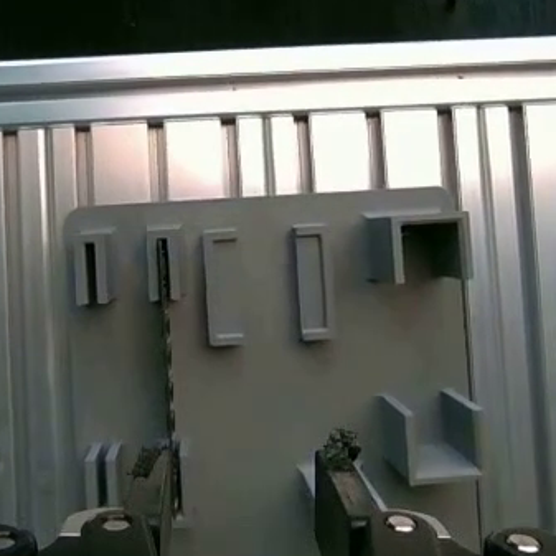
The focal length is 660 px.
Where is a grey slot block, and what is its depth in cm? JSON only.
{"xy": [451, 457], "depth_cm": 32.0}
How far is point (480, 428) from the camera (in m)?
0.308
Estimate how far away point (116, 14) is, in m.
1.206
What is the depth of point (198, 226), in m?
0.346
